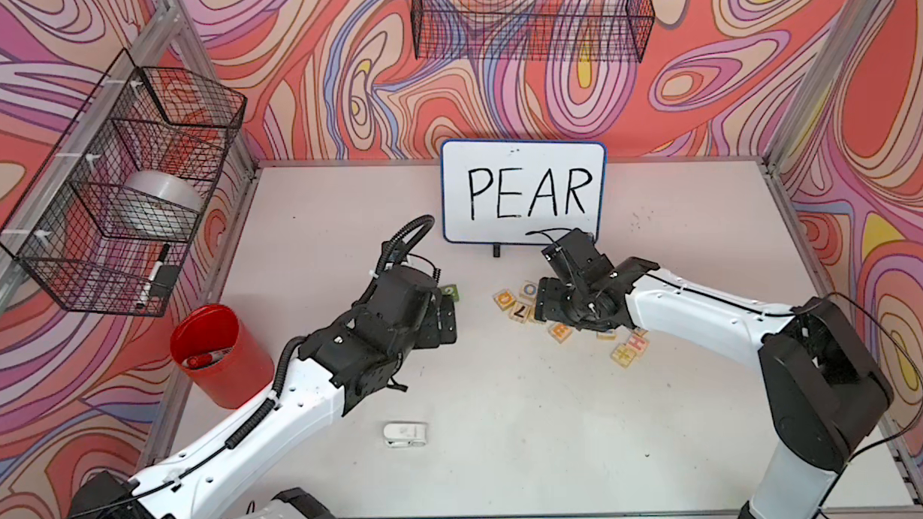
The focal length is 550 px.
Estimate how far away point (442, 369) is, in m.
0.925
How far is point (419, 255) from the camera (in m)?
0.706
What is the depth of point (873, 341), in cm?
96.0
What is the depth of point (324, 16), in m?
1.001
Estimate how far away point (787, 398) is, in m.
0.483
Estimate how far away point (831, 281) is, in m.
1.077
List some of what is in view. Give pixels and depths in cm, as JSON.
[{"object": "white tape roll in basket", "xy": [174, 204], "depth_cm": 71.3}, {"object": "red plastic cup", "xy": [209, 342], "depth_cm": 80.4}]
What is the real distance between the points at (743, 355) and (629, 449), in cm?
39.5
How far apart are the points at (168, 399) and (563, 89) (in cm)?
92.5
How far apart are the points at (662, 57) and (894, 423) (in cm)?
75.0
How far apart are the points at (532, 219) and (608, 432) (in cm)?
39.1
